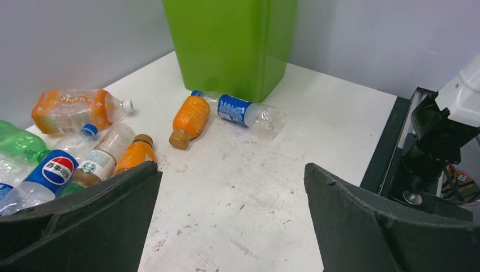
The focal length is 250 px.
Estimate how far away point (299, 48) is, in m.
0.80
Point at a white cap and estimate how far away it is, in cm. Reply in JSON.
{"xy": [127, 105], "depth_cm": 58.2}
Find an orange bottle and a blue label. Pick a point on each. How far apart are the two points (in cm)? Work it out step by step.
Orange bottle: at (191, 118), depth ≈ 51.9 cm
Blue label: at (232, 105), depth ≈ 54.6 cm
Offset in the image plane ≈ 9.2 cm
Depth offset = 54.6 − 51.9 = 2.7 cm
Distance = √(offset in the image plane² + depth offset²) = √(9.2² + 2.7²) = 9.6 cm
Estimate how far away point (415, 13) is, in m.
0.58
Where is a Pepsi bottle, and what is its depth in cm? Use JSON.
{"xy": [42, 185], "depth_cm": 40.8}
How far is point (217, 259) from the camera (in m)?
0.37
